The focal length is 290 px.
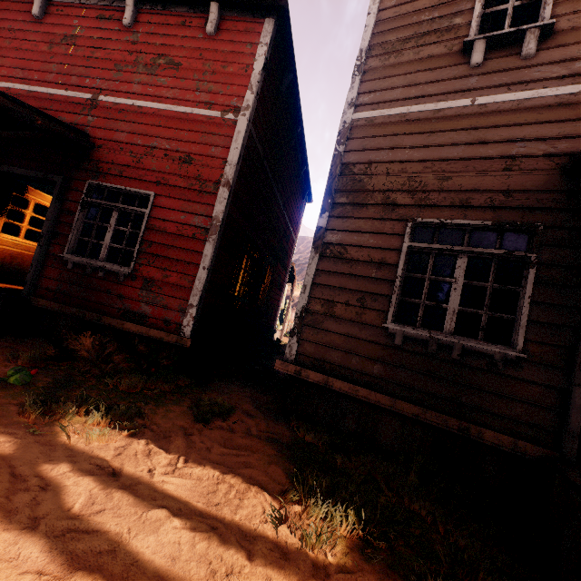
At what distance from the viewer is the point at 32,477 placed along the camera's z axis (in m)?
1.94

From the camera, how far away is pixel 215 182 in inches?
202

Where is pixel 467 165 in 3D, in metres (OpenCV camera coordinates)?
(2.28, -1.61, 3.74)

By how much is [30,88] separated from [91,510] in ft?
26.0

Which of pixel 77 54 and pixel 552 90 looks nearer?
pixel 552 90

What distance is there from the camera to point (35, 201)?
21.5ft

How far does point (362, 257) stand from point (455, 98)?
2.48m

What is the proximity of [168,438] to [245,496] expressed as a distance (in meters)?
1.06

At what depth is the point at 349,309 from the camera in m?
4.09

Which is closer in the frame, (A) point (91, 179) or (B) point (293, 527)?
(B) point (293, 527)

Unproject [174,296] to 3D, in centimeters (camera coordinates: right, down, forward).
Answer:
(-198, 10, 496)

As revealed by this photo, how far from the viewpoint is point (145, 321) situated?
4.99 m

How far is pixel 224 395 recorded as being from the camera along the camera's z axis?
180 inches

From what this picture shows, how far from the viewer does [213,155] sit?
17.0 feet

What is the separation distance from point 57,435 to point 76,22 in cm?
794

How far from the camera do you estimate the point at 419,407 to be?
11.1ft

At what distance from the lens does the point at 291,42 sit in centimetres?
583

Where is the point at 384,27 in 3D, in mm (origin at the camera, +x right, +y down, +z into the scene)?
(1511, -4227, 4672)

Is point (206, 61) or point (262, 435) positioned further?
point (206, 61)

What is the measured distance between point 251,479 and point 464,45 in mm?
5813

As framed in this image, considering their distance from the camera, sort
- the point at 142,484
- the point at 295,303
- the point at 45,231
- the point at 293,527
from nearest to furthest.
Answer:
1. the point at 293,527
2. the point at 142,484
3. the point at 45,231
4. the point at 295,303

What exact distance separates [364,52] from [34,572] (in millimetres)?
6679

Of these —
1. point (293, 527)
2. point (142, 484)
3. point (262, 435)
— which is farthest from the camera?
point (262, 435)
